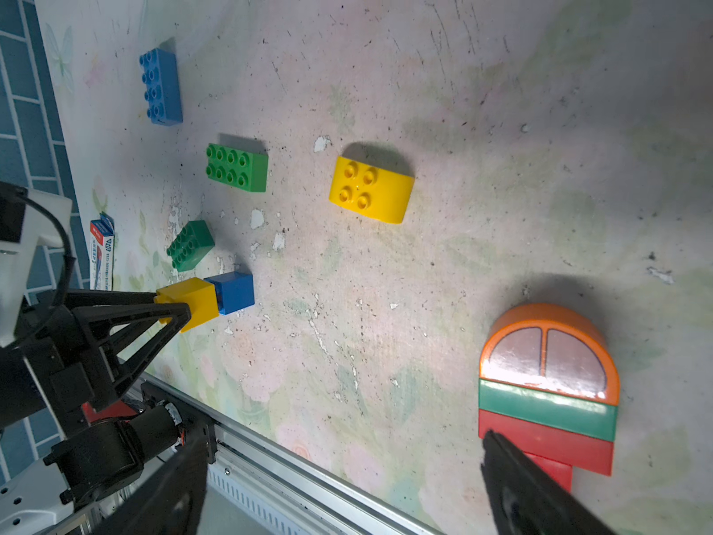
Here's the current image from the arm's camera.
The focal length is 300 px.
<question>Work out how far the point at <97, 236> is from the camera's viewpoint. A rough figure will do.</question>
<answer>About 49 cm.</answer>
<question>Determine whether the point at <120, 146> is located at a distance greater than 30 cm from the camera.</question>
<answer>Yes.</answer>
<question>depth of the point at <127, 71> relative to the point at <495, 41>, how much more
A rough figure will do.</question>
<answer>About 20 cm.</answer>
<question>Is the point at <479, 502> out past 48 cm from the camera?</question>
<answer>No.</answer>
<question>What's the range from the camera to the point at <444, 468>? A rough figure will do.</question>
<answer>About 24 cm.</answer>
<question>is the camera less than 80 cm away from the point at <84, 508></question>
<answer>Yes.</answer>
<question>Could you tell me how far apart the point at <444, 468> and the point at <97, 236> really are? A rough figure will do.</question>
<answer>About 60 cm.</answer>
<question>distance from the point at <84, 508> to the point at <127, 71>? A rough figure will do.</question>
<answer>About 51 cm.</answer>
